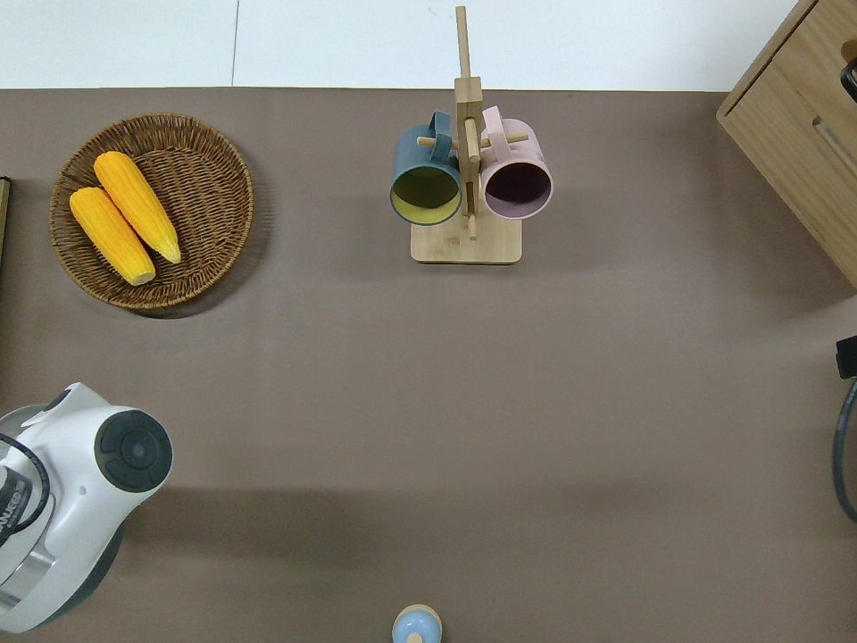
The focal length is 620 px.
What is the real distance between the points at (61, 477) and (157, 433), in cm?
7.3
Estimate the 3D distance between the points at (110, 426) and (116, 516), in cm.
7.2
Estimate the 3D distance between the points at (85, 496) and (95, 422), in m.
0.057
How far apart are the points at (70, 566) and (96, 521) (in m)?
0.035
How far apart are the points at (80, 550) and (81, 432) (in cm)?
8.9
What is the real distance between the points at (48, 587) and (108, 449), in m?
0.104
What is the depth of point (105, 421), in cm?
49.3
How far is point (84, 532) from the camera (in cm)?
47.5
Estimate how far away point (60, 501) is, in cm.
47.8
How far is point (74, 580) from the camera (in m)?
0.474
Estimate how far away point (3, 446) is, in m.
0.546
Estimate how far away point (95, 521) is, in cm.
47.9
